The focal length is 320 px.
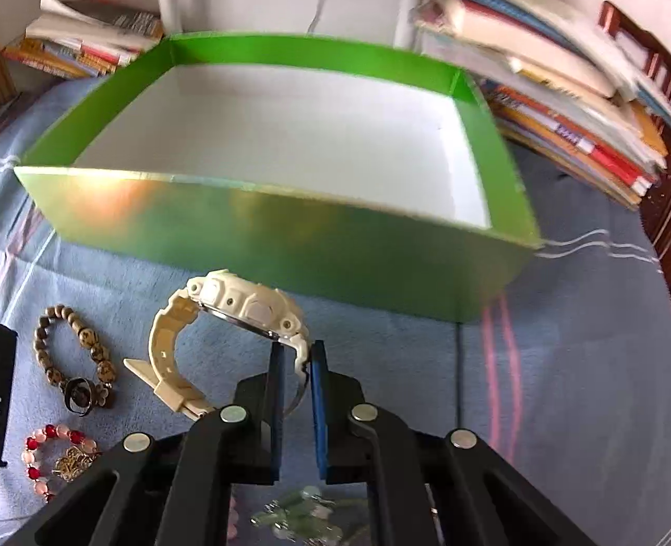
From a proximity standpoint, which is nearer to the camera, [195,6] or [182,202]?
[182,202]

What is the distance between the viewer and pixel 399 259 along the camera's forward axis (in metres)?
0.131

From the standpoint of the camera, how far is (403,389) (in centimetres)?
15.1

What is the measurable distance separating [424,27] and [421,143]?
12.1 centimetres

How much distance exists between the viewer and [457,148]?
8.97 inches

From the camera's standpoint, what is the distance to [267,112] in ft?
0.870

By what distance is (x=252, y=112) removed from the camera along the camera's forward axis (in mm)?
263

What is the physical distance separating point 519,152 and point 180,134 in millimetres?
317

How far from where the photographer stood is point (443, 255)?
12.4 centimetres

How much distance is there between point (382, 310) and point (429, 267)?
0.159ft

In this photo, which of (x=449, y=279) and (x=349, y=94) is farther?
(x=349, y=94)

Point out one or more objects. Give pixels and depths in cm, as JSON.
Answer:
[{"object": "white watch", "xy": [247, 312], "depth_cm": 10.4}]

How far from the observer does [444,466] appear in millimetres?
64

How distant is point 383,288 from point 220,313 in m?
0.078

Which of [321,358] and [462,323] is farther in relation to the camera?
[462,323]

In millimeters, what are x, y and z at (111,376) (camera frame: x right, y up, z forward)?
(-112, -54, 127)

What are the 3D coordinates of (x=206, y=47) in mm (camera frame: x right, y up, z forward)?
(-113, 210, 226)

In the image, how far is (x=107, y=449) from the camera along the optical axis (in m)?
0.112
